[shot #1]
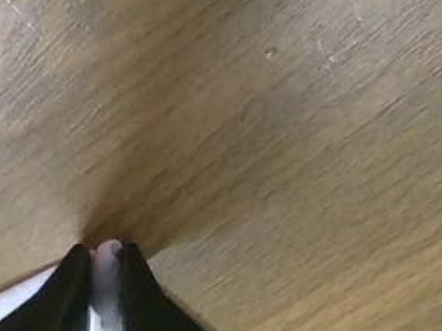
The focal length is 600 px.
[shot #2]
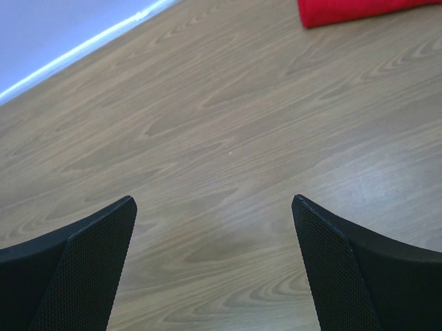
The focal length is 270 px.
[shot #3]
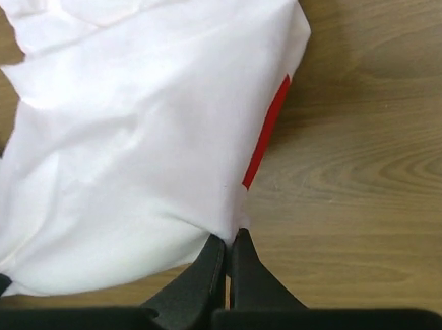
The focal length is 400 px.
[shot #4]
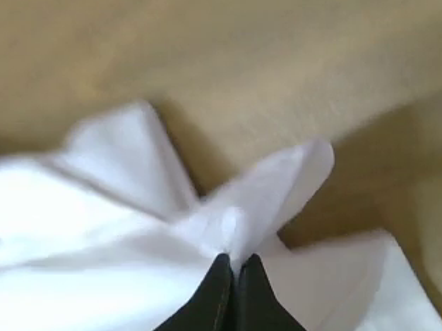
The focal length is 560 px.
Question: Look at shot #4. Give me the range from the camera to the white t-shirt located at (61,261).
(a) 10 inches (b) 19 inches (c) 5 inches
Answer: a

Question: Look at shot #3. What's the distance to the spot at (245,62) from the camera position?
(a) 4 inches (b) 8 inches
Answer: b

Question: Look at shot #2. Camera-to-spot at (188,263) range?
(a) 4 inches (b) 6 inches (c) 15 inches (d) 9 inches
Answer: c

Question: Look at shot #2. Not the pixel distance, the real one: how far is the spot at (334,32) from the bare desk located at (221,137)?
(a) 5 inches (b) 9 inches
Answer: b

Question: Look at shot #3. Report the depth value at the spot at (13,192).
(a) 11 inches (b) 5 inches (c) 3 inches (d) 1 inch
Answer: a

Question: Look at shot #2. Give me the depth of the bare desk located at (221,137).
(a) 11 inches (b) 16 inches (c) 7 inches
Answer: b

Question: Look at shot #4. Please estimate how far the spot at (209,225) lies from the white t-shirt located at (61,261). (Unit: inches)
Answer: 3 inches

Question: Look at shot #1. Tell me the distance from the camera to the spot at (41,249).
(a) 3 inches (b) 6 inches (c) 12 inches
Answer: b

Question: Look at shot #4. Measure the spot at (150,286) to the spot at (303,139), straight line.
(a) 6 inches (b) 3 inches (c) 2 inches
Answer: b

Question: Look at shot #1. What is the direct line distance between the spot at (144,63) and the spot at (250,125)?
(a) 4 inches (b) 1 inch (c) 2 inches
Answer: b

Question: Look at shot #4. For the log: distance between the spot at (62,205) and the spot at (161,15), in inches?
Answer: 4 inches

